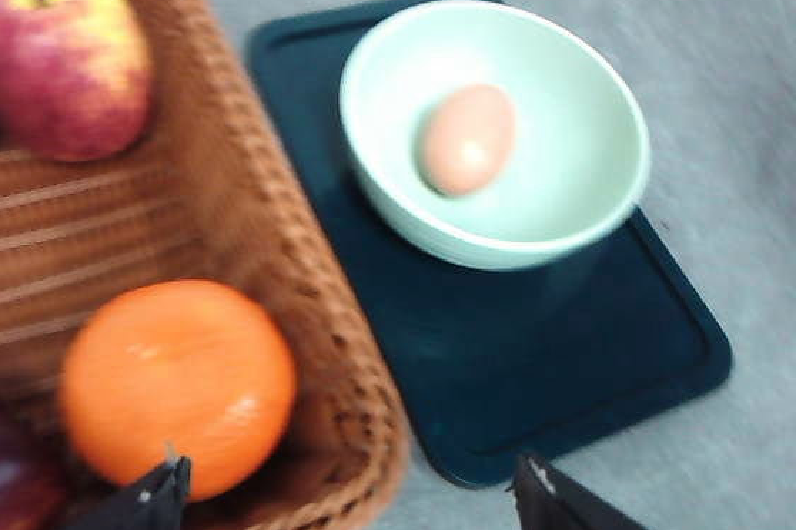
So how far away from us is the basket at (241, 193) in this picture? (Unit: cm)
about 26.4 cm
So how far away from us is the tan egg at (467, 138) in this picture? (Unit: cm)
about 31.8 cm
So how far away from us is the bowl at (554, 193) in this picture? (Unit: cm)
about 32.5 cm
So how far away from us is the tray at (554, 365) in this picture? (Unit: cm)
about 30.5 cm
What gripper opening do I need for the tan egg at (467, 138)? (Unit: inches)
about 2.4 in
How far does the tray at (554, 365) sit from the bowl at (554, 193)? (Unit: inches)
about 3.4 in
